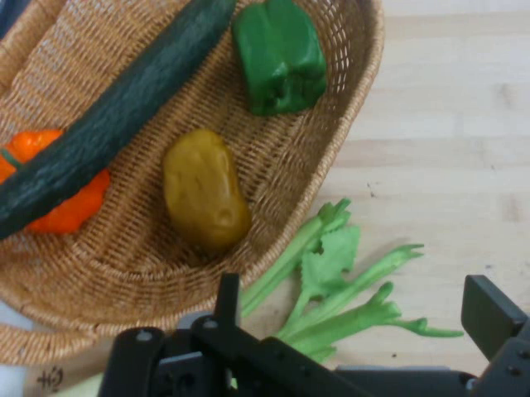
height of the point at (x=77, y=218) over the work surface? Approx. 35 millimetres
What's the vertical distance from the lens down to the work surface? Approx. 375 millimetres
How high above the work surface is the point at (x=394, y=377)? Approx. 259 millimetres
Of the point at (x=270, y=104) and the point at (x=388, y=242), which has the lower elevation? The point at (x=388, y=242)
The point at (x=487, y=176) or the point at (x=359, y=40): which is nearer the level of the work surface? The point at (x=487, y=176)
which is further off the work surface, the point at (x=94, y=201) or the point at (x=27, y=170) The point at (x=27, y=170)
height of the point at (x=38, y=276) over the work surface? Approx. 20 millimetres
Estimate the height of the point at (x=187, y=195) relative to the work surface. Approx. 54 millimetres
